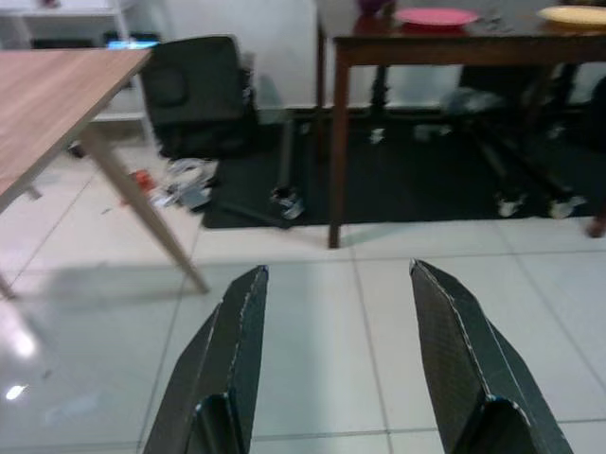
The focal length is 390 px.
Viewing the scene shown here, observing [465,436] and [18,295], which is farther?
[18,295]

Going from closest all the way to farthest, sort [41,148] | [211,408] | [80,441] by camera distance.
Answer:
[211,408], [41,148], [80,441]

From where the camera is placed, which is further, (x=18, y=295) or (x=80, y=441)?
(x=18, y=295)

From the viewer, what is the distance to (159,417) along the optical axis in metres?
0.067

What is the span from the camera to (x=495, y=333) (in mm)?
78

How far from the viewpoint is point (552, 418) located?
65 millimetres

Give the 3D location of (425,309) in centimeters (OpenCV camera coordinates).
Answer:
(3.1, 2.2, 9.8)

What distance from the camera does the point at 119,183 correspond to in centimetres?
73.5

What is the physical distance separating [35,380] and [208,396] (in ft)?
3.475

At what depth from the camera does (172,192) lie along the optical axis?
141.5cm

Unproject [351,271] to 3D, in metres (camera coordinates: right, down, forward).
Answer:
(0.133, 0.134, 1.114)

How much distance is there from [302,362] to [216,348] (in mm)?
872

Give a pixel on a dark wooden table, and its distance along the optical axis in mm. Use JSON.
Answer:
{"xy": [454, 43], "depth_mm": 834}

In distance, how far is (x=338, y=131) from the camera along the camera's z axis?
95.8cm

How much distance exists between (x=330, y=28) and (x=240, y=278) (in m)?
0.921

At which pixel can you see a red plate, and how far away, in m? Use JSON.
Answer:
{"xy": [436, 16], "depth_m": 0.954}

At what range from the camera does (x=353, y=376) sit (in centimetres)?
86.2

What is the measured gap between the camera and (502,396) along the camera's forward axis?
66 mm

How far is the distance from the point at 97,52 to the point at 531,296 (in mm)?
1166
